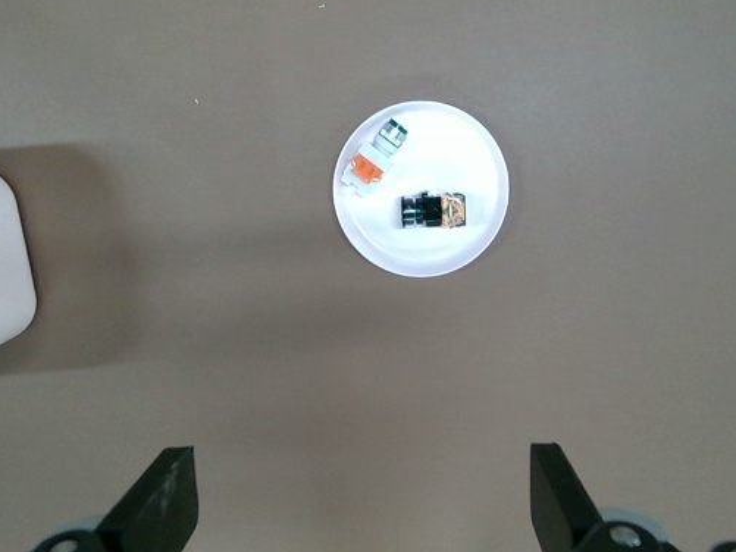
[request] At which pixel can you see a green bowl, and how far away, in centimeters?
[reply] Not in this picture
[request] Where in the image can you see the orange switch?
[reply] (434, 210)
[request] So how far away from us is the spot at (241, 234) in this picture in centimeters? Digits only.
[reply] 63.9
